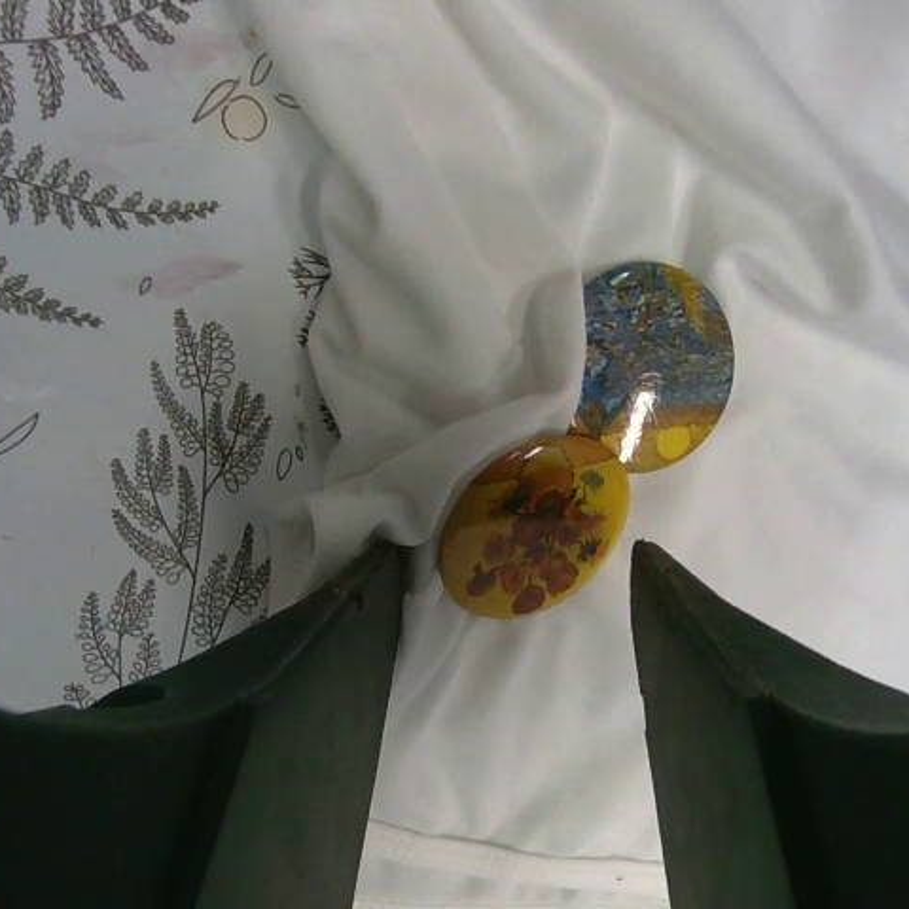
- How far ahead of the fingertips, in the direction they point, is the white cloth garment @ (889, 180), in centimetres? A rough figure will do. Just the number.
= 8
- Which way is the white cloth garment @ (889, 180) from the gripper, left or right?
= right
